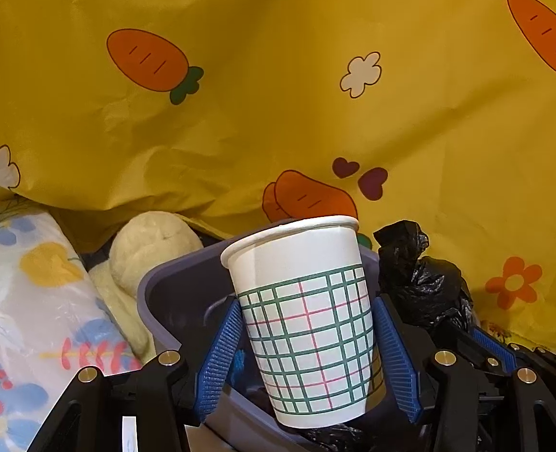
### Give me the depth of the white paper cup at pixel <307, 328>.
3.7 inches

### Depth-wise, the purple bin at pixel <177, 309> or the spot at pixel <414, 203>: which comes first?
the purple bin at pixel <177, 309>

### What's the camera depth reading for the cream plush toy at pixel <148, 246>?
13.0 inches

### How much distance separates the camera from the yellow cloth at pixel <360, 117>?
13.6 inches

### Am I right that the spot at pixel <412, 111> is closer to the camera than the spot at pixel <228, 255>, or not? (yes/no)
no

### Is it the case that the spot at pixel <217, 412> lies farther from the camera than the spot at pixel <332, 54>? (yes/no)
no

### Distance between the purple bin at pixel <177, 309> and the white paper cup at pixel <307, 328> please
6.0 inches

